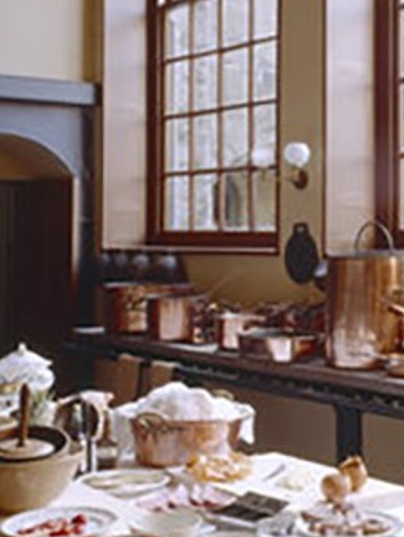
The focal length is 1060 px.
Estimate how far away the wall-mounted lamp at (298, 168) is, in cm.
596.1
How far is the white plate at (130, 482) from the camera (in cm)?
276.8
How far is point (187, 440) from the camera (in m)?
2.918
